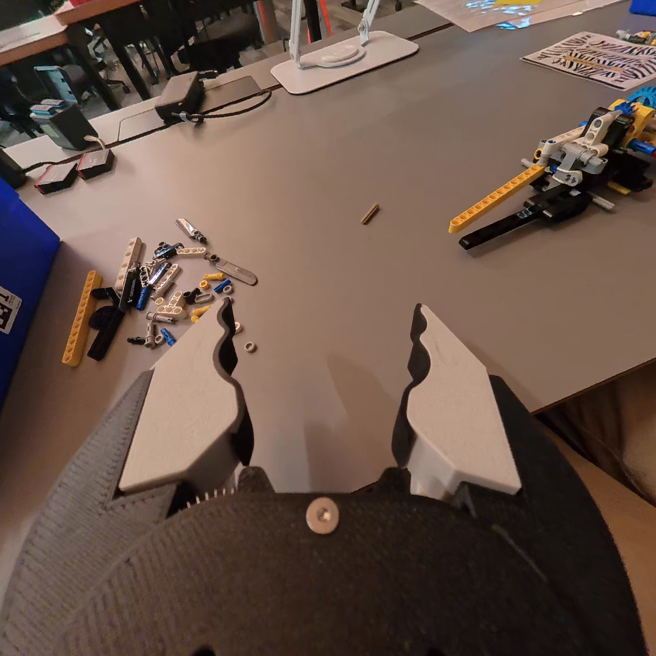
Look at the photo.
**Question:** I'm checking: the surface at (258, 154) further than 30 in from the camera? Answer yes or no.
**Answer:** No.

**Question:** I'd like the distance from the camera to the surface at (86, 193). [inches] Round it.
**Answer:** Around 15 in.

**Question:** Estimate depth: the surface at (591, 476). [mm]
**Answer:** Around 161 mm.

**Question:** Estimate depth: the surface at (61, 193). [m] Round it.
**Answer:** Around 0.39 m.

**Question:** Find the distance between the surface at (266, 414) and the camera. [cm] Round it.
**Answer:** Around 17 cm.

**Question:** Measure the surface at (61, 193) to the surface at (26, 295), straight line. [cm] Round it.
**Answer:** Around 23 cm.

